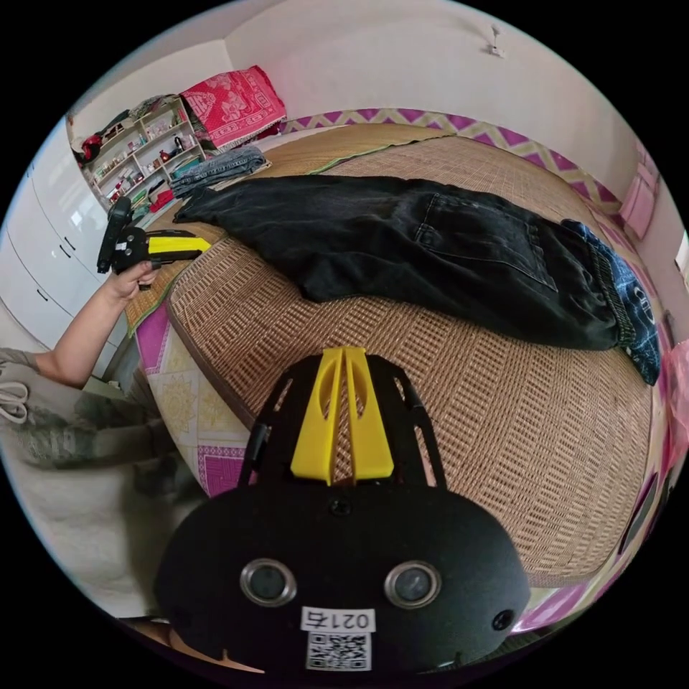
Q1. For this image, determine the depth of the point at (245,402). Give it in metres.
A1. 0.258 metres

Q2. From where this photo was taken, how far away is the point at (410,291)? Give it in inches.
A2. 10.7 inches

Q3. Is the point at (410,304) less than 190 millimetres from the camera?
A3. no

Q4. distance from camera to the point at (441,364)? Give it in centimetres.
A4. 24.5 centimetres

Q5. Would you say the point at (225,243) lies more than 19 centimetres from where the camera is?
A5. yes

